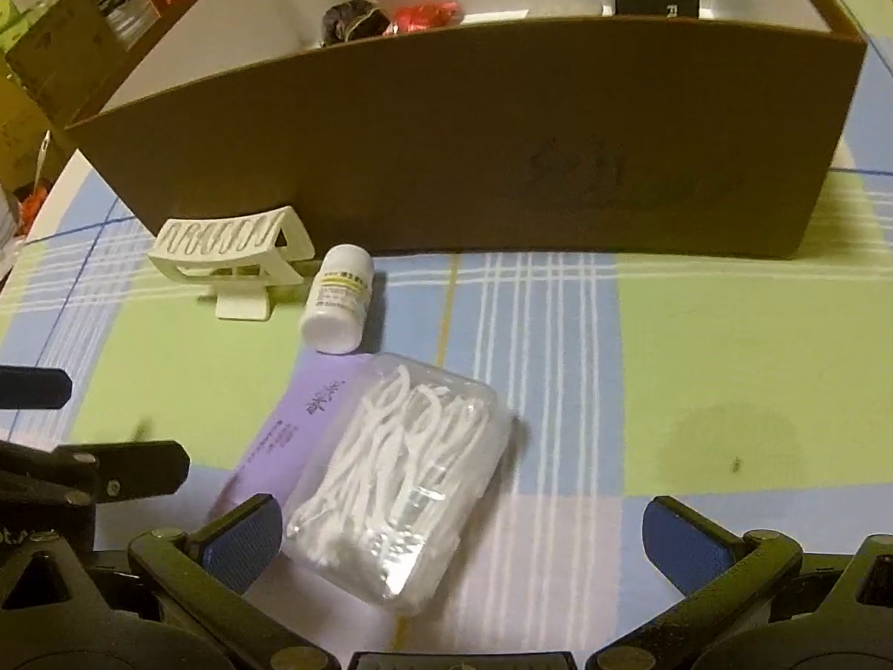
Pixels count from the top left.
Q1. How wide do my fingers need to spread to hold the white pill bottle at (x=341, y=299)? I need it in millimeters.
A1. I'd say 27 mm.

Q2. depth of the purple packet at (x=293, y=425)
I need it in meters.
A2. That's 0.213 m.

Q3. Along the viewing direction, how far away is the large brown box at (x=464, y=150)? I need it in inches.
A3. About 7.9 in.

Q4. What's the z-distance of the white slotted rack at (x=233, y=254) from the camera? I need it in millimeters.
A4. It's roughly 238 mm from the lens.

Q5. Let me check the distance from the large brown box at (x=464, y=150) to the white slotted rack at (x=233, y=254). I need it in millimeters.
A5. It comes to 117 mm.

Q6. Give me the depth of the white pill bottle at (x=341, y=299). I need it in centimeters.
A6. Approximately 23.0 cm.

